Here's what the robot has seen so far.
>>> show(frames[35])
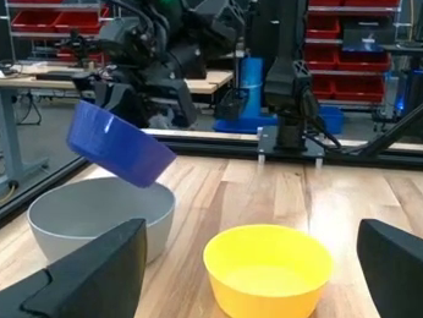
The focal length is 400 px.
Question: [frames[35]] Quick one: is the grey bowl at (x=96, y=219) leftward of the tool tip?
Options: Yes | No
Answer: Yes

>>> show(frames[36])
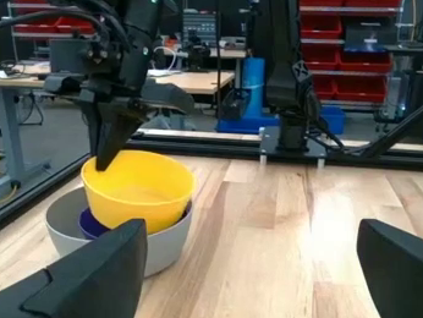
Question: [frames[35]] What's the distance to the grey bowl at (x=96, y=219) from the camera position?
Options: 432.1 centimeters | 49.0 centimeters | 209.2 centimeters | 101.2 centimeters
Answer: 49.0 centimeters

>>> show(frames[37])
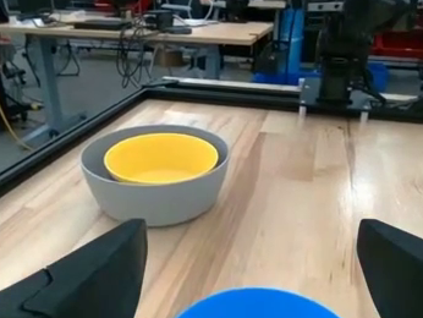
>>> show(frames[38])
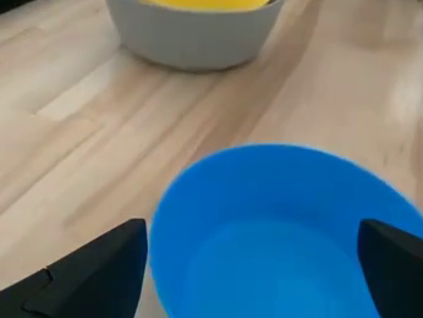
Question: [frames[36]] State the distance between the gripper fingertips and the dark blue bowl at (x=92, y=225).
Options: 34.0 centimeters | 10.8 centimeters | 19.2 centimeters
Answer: 34.0 centimeters

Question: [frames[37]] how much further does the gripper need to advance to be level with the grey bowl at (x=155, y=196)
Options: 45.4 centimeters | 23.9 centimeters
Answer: 23.9 centimeters

